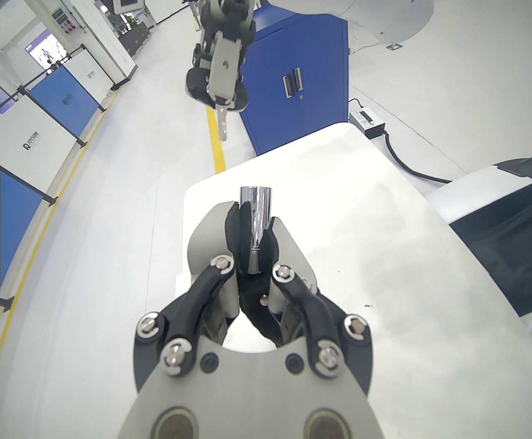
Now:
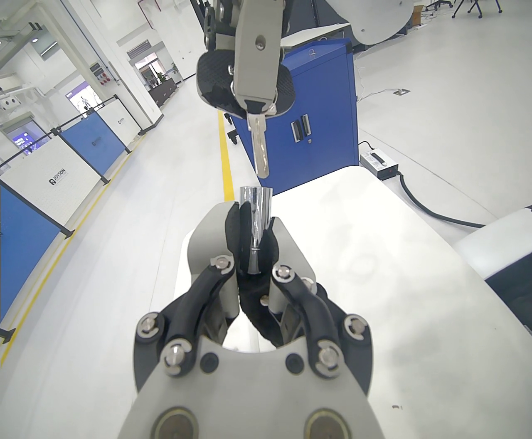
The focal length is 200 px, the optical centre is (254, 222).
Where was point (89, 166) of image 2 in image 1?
[62, 128]
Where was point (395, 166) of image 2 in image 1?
[382, 125]
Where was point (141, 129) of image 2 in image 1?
[114, 83]
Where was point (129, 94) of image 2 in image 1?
[97, 44]
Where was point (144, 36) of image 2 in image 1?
out of view
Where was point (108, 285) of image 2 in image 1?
[104, 248]
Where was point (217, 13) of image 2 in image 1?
moved
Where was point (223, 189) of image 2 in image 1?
[211, 150]
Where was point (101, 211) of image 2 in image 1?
[82, 176]
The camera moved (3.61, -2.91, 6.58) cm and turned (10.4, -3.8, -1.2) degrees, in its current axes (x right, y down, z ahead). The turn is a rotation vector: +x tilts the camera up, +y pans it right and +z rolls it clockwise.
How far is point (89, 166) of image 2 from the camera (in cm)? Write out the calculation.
Same point in image 1: (62, 128)
Lens distortion: too large to triangulate
Depth by eye ≈ 348.9 cm
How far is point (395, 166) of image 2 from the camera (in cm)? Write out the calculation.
Same point in image 1: (382, 125)
Lens distortion: too large to triangulate
Depth by eye ≈ 124.4 cm
